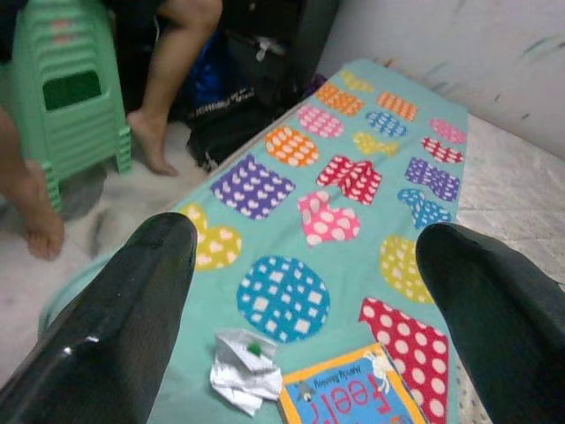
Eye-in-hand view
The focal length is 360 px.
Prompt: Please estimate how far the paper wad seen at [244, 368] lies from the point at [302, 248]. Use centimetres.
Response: Looks like 22.2 cm.

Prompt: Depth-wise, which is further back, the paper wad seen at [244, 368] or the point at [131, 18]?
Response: The more distant is the point at [131, 18].

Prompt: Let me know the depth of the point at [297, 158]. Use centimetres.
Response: It's 73.7 cm away.

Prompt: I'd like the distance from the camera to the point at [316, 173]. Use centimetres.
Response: Estimated at 71.8 cm.

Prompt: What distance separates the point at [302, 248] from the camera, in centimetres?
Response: Depth: 56.0 cm.

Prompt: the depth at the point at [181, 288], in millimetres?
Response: The camera is 89 mm from the point at [181, 288].

